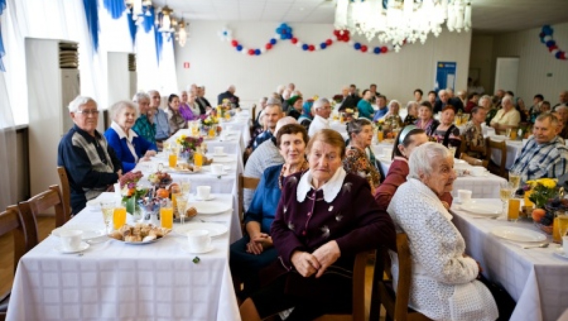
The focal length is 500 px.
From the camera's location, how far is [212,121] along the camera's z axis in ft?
22.8

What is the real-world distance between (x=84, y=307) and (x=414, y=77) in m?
14.1

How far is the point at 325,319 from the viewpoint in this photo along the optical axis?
7.79 ft

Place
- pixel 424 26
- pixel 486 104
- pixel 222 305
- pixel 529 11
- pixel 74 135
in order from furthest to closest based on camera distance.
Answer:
pixel 529 11 → pixel 486 104 → pixel 424 26 → pixel 74 135 → pixel 222 305

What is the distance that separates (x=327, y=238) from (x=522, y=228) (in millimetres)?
1095

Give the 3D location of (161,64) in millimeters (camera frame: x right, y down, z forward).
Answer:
(-3003, -2349, 12305)

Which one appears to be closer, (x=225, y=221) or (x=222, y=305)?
(x=222, y=305)

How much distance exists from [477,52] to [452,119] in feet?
41.5

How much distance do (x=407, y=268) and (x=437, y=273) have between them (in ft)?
0.43

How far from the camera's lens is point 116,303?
2.09 m

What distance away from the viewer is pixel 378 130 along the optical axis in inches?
260

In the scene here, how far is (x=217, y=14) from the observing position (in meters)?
12.8

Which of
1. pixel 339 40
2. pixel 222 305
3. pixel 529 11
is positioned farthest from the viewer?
pixel 339 40

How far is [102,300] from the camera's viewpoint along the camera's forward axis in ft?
6.88

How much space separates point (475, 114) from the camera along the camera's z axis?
6.26m

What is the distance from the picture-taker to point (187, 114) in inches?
382

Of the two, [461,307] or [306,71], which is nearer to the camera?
[461,307]

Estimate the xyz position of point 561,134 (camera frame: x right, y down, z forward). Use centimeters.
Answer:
(428, -40, 775)

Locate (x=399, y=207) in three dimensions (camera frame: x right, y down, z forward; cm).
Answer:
(55, 22, 240)

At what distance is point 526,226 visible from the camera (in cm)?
274

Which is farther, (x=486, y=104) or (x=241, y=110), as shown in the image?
(x=241, y=110)

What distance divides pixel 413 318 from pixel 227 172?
2.16 meters

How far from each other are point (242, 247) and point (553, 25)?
46.0 feet
